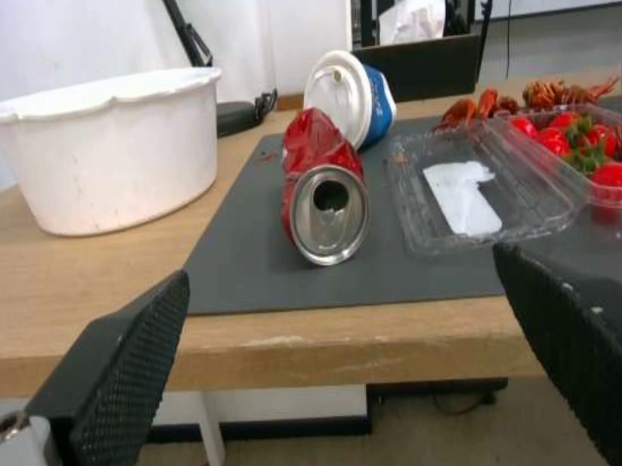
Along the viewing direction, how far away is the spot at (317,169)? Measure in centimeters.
About 23.3 cm
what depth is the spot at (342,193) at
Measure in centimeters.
About 24.5 cm
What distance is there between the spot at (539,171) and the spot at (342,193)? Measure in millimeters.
About 157 mm
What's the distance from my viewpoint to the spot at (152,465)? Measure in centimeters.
About 107.3 cm
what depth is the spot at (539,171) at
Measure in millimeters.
About 279 mm
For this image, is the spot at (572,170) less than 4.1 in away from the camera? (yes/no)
No
